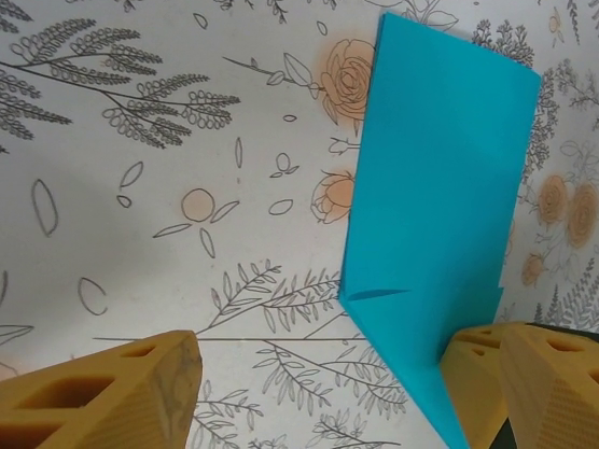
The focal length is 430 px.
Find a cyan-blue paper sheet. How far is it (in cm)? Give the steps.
Pixel: (450, 107)
Endpoints: (399, 379), (462, 40)
Apparent size = sqrt((462 - 399)^2 + (379 - 40)^2) = 345 px
True size: about 14.1 cm
Distance from the camera = focal length * true size / apparent size = 430 * 14.1 / 345 = 17.6 cm
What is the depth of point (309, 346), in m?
0.148
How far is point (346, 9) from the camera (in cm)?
13.5
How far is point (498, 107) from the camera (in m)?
0.186
